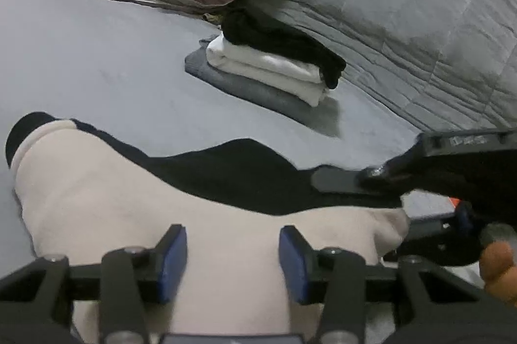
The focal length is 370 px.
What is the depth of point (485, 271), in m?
0.175
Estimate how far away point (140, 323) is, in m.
0.066
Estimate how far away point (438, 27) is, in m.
0.657
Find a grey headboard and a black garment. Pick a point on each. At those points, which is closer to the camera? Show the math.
Grey headboard: pixel (460, 13), depth ≈ 62.9 cm
Black garment: pixel (244, 28), depth ≈ 47.9 cm
Comparison: 47.9 < 62.9
Closer: black garment
